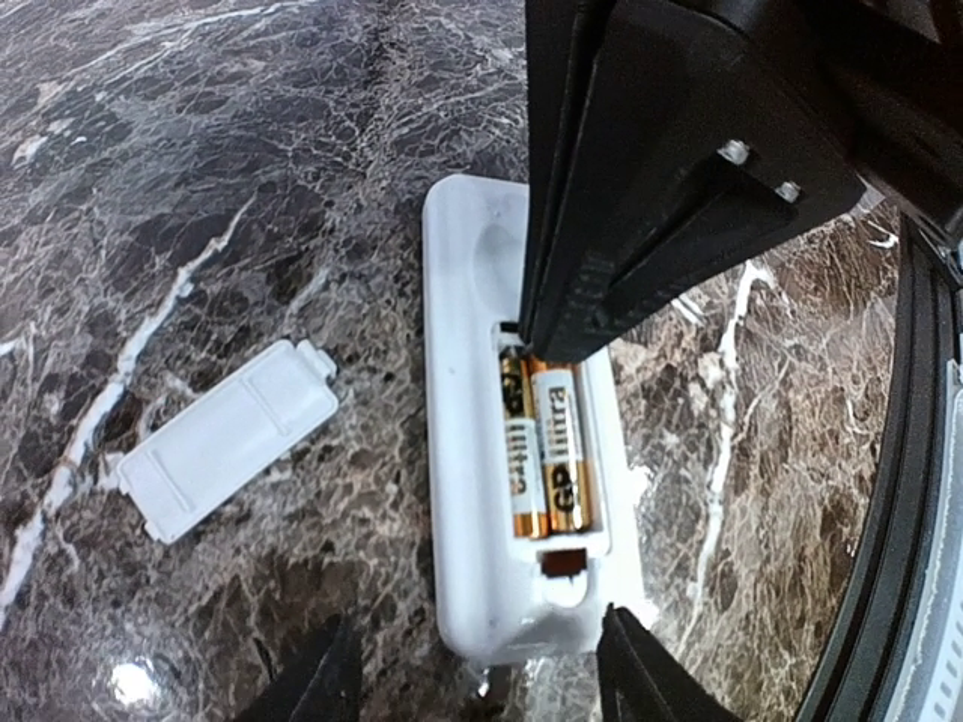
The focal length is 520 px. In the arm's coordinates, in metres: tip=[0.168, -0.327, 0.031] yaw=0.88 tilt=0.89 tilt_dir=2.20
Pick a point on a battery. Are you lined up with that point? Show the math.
Battery: pixel (552, 379)
Spot straight below the gripper: (471, 634)
Offset right in the picture ≈ 0.020 m
Offset up in the picture ≈ 0.058 m
Picture right, in the arm's axes = (cos(yaw), sin(yaw)) = (cos(0.88), sin(0.88)) = (0.637, 0.771)
Picture up, in the arm's axes = (-sin(yaw), cos(yaw)) = (-0.771, 0.637)
Move = offset right × picture right + offset up × picture up = 0.020 × (0.637, 0.771) + 0.058 × (-0.771, 0.637) = (-0.032, 0.052) m
New position = tip + move = (0.168, -0.327) + (-0.032, 0.052) = (0.136, -0.275) m
Length of the move = √((-0.032)² + 0.052²) = 0.061 m
Lined up (within 0.02 m)? 0.061 ≥ 0.02, so no
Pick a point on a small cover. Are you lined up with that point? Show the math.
Small cover: pixel (188, 467)
Spot straight below the gripper: (471, 634)
Offset right in the picture ≈ -0.065 m
Offset up in the picture ≈ 0.035 m
Picture right, in the arm's axes = (cos(yaw), sin(yaw)) = (cos(0.88), sin(0.88)) = (0.637, 0.771)
Picture up, in the arm's axes = (-sin(yaw), cos(yaw)) = (-0.771, 0.637)
Move = offset right × picture right + offset up × picture up = -0.065 × (0.637, 0.771) + 0.035 × (-0.771, 0.637) = (-0.068, -0.028) m
New position = tip + move = (0.168, -0.327) + (-0.068, -0.028) = (0.100, -0.355) m
Length of the move = √((-0.068)² + (-0.028)²) = 0.074 m
Lined up (within 0.02 m)? 0.074 ≥ 0.02, so no
